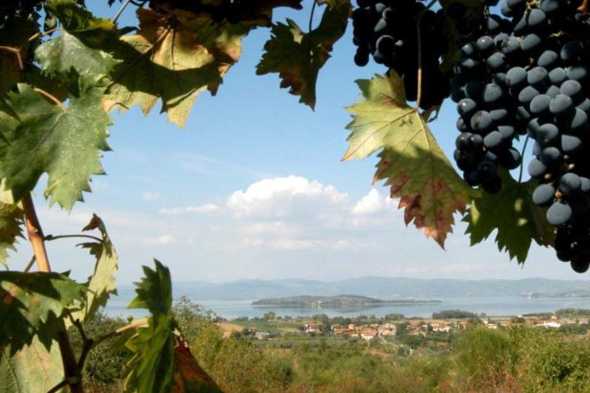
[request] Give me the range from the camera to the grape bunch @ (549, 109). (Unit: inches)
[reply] 28.8 in.
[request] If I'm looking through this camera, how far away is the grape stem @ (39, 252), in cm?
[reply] 73.4 cm.
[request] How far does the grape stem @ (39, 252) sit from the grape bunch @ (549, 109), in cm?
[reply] 39.9 cm.
